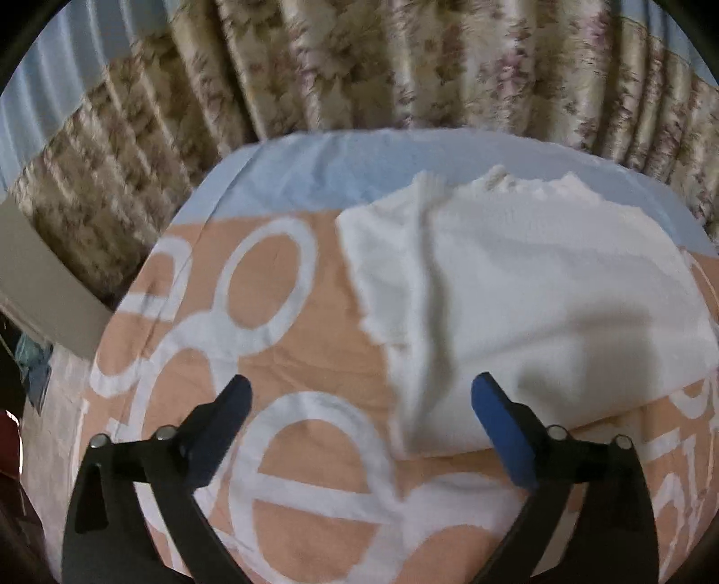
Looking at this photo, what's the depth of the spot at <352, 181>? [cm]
31.5

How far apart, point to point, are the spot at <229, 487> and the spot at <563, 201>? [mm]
428

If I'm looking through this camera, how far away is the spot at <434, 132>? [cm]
38.1

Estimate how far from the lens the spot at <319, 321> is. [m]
0.206

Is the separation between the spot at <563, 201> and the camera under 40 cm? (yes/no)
Yes.

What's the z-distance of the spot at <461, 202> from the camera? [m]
0.260

